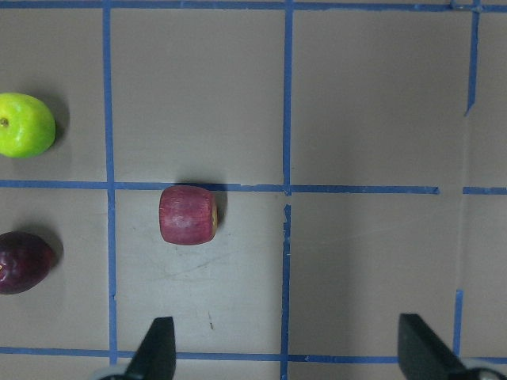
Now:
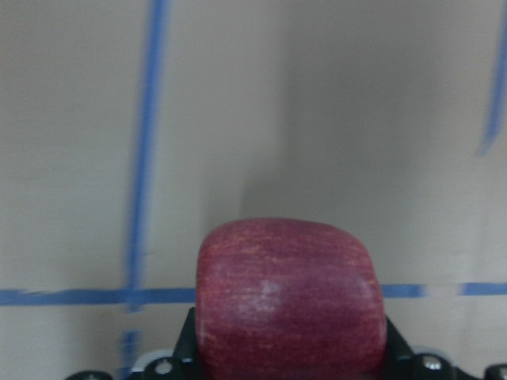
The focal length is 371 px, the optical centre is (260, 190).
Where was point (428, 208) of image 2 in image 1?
[454, 136]
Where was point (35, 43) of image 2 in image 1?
[263, 56]
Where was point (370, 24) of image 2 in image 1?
[420, 39]
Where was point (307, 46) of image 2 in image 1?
[387, 52]
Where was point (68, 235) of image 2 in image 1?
[272, 144]
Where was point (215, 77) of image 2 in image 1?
[341, 69]
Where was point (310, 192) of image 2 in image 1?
[388, 126]
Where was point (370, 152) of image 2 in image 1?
[420, 105]
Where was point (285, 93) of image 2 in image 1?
[375, 75]
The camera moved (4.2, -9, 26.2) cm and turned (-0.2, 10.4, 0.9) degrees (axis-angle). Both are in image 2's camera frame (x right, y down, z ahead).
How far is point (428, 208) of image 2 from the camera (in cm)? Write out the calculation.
Same point in image 1: (454, 136)
Lens distortion: small
With the camera's turn undone = (454, 136) rotated by (0.2, -10.4, -0.9) degrees = (374, 136)
Parallax in y = 136 - 208 = -72 px
Pixels from centre = 136 - 190 = -54 px
Depth = (focal length * move down - pixels from centre * move ahead) / parallax = (371 * (-9) - (-54) * 26.2) / (-72) = (-3339 - (-1414.8)) / (-72) = -1924.2 / (-72) = 26.7 cm
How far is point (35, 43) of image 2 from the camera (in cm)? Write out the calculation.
Same point in image 1: (263, 56)
Lens distortion: small
With the camera's turn undone = (263, 56) rotated by (0.2, -10.4, -0.9) degrees = (193, 53)
Parallax in x = 193 - 35 = 158 px
Pixels from centre = 193 - 260 = -67 px
Depth = (focal length * move right - pixels from centre * move ahead) / parallax = (371 * 4.2 - (-67) * 26.2) / 158 = (1558.2 - (-1755.4)) / 158 = 3313.6 / 158 = 21.0 cm
